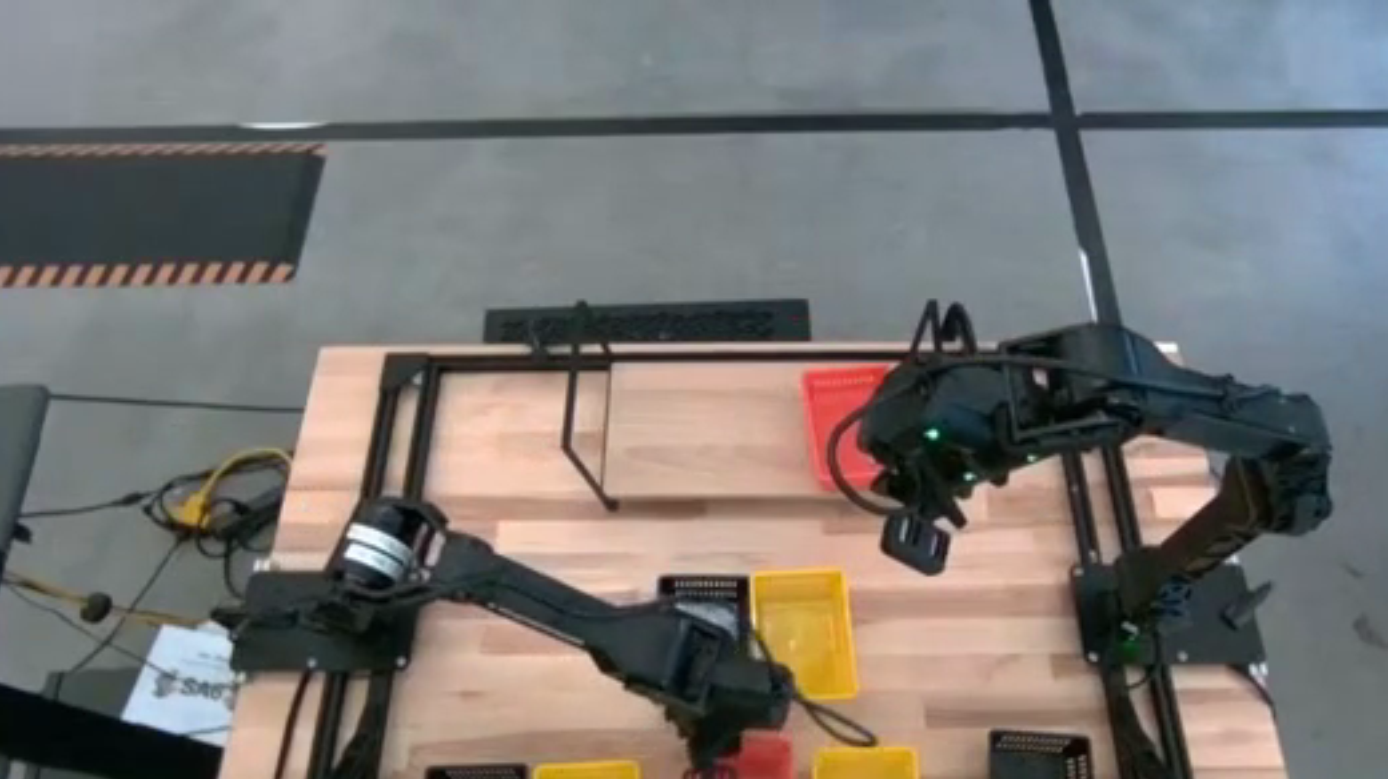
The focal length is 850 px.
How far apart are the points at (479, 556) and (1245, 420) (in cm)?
56.9
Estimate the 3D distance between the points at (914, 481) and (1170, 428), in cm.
19.0
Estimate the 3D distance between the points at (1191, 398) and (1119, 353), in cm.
7.0
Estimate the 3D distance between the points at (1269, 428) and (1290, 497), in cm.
8.9
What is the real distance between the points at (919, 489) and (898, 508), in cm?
4.2
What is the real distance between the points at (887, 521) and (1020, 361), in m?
0.163
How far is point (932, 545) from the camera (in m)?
0.662
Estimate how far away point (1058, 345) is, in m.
0.563
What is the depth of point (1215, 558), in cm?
80.3
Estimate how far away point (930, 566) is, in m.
0.662
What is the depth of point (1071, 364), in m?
0.549
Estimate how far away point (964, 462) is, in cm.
64.0
